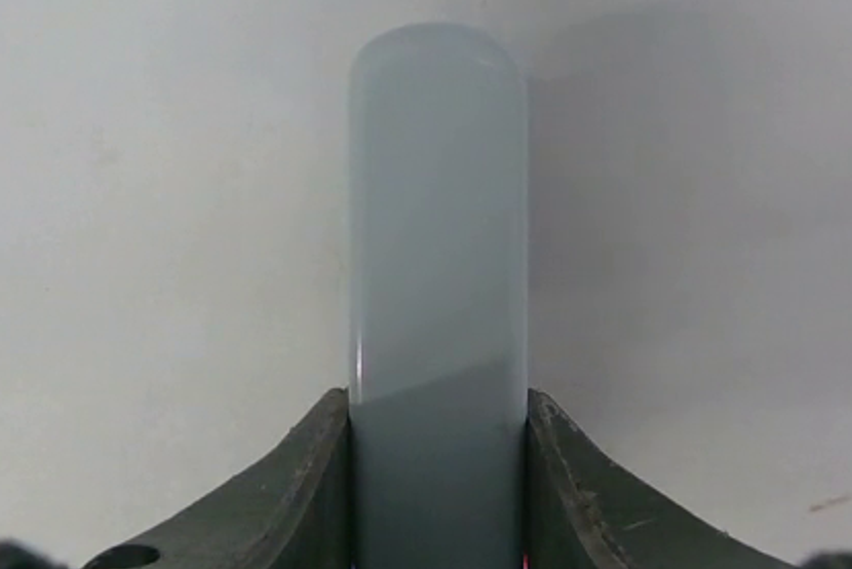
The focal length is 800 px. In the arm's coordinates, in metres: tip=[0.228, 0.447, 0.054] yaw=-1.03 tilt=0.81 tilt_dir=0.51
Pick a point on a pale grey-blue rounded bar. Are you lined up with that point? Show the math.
Pale grey-blue rounded bar: at (438, 206)
Spot straight below the gripper: (431, 389)
Offset right in the image ≈ 0.001 m
Offset up in the image ≈ 0.033 m
Image right, in the arm's axes = (cos(yaw), sin(yaw)) = (cos(-1.03), sin(-1.03)) = (0.515, -0.857)
Image up, in the arm's axes = (-sin(yaw), cos(yaw)) = (0.857, 0.515)
Move = offset right × image right + offset up × image up = 0.001 × (0.515, -0.857) + 0.033 × (0.857, 0.515) = (0.029, 0.016) m
Goal = tip + move = (0.228, 0.447) + (0.029, 0.016) = (0.257, 0.463) m
Length of the move = √(0.029² + 0.016²) = 0.033 m
Lined up (within 0.02 m)? 0.033 ≥ 0.02, so no
